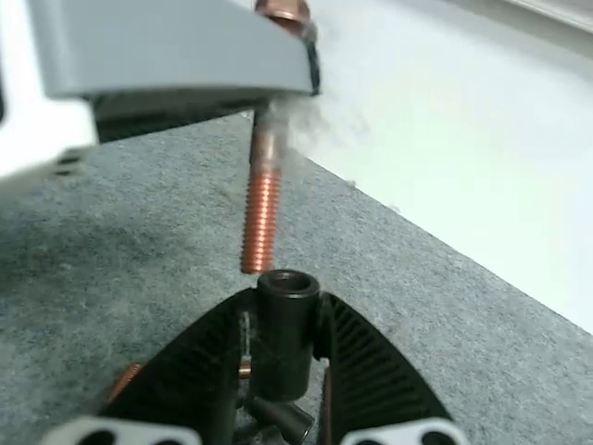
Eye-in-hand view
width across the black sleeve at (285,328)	1.8 centimeters
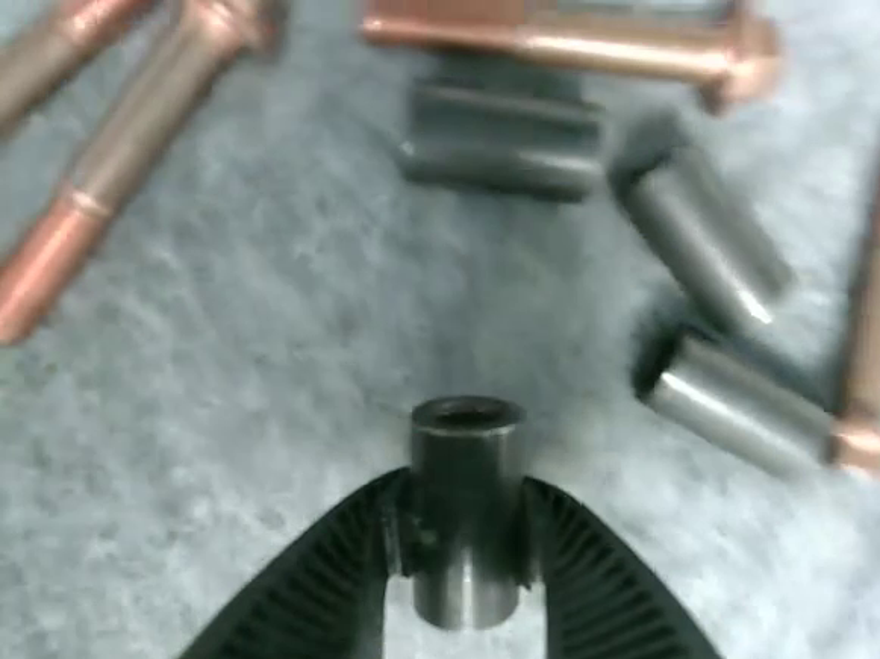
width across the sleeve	2.3 centimeters
